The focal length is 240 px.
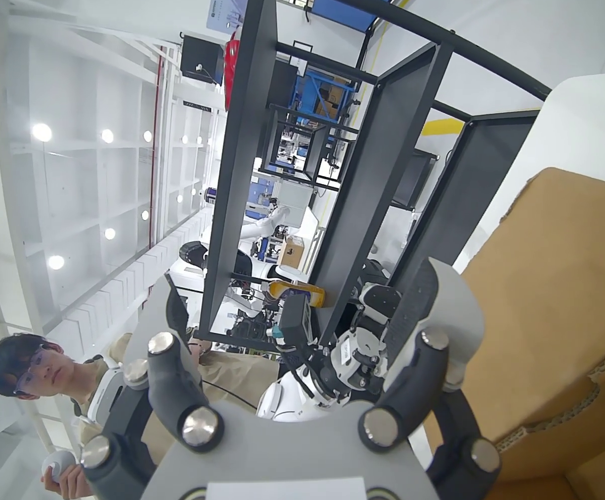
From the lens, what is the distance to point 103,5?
106.51 inches

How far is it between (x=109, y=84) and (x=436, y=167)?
5.20 meters

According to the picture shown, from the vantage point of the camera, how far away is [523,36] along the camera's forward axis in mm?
1023

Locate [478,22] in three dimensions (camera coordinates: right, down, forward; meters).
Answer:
(1.094, -1.417, 1.346)

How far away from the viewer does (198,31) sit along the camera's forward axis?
9.646 ft

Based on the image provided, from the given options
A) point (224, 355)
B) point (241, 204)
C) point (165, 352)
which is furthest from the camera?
point (224, 355)

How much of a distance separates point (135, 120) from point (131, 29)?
2019mm

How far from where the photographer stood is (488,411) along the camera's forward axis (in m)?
0.16

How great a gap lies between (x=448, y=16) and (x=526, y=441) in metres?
2.62

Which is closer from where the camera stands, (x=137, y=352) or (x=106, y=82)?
(x=137, y=352)

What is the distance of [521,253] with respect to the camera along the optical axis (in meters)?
0.17

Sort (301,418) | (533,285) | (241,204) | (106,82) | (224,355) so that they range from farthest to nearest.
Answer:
(106,82), (224,355), (241,204), (301,418), (533,285)

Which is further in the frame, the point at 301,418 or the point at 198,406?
the point at 301,418

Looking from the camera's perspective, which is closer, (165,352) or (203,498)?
(203,498)

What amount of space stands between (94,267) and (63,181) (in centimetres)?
167.7

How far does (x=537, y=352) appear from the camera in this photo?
140 mm

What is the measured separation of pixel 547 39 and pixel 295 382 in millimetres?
1650

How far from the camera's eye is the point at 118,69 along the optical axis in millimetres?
3881

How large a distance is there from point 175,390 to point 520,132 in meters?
0.88

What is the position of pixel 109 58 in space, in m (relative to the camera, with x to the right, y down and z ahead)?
(-3.091, -3.058, 3.594)

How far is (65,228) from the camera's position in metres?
3.72

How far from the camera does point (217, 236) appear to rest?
528 mm

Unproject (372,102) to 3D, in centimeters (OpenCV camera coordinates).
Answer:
(21.8, -45.2, 73.4)
